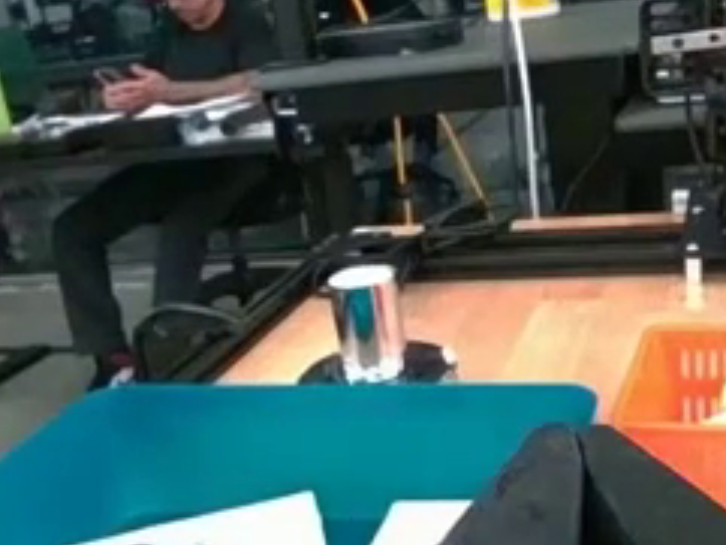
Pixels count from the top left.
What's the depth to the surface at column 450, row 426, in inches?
About 17.2 inches.

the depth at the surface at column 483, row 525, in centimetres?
The camera is 7.8 centimetres from the surface at column 483, row 525.

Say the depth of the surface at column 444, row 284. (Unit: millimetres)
795 millimetres from the camera.

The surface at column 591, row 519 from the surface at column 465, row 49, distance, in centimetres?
About 111.7 centimetres apart.

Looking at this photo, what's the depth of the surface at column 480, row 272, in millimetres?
Its depth is about 788 millimetres.

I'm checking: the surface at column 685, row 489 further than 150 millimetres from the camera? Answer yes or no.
No.

